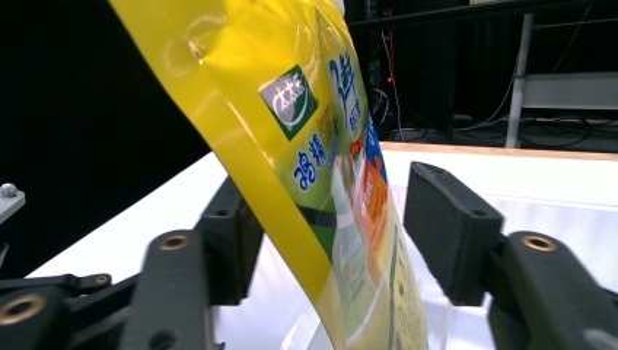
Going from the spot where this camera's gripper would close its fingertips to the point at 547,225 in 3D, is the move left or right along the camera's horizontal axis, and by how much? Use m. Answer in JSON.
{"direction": "right", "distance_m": 0.119}

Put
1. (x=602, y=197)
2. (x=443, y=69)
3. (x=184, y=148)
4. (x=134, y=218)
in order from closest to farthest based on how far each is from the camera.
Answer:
(x=602, y=197)
(x=134, y=218)
(x=184, y=148)
(x=443, y=69)

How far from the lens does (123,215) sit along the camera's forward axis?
0.432 metres

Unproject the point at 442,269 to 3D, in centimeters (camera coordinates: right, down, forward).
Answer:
(3.5, 2.5, 8.2)

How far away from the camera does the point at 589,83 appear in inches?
49.98

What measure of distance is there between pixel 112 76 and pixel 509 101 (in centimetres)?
179.8

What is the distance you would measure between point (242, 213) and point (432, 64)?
5.419 feet

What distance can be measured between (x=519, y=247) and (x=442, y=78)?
1.572m

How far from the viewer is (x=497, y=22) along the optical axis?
1.553 meters

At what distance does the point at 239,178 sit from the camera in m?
0.063

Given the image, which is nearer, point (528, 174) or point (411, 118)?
point (528, 174)

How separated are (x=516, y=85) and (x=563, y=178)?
1.267 m

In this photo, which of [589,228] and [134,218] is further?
[134,218]

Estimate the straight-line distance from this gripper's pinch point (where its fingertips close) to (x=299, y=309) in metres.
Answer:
0.152

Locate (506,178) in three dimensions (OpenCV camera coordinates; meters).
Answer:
(0.212, 0.004, 0.337)

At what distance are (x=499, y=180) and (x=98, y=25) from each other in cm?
113.1

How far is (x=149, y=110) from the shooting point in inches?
44.20

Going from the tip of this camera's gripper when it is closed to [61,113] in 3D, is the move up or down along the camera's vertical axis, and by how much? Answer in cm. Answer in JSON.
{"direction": "up", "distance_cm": 18.1}

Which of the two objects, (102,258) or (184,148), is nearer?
(102,258)

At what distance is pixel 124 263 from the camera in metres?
0.340

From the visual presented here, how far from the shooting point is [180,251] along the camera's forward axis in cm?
6.6

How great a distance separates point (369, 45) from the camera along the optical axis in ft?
5.965

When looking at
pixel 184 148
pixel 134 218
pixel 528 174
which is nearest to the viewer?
pixel 528 174

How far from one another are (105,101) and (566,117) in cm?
209.8

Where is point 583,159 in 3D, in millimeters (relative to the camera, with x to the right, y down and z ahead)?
(298, -16, 340)

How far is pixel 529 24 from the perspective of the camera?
3.930ft

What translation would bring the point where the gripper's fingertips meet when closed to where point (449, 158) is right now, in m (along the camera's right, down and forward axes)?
(0.167, -0.027, 0.281)
